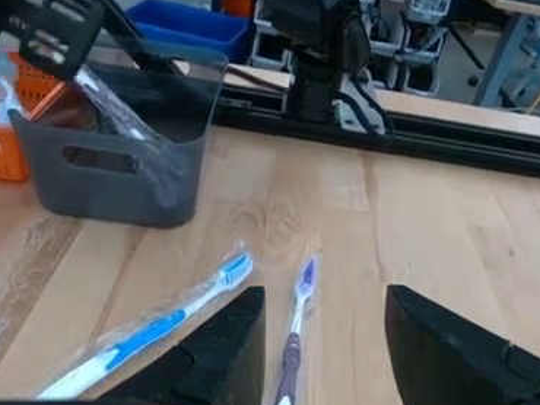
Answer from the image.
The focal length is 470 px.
Input: Is the fingertip distance to the grey bin at (x=114, y=156) shorter than 0.41 m? True or false?
Output: True.
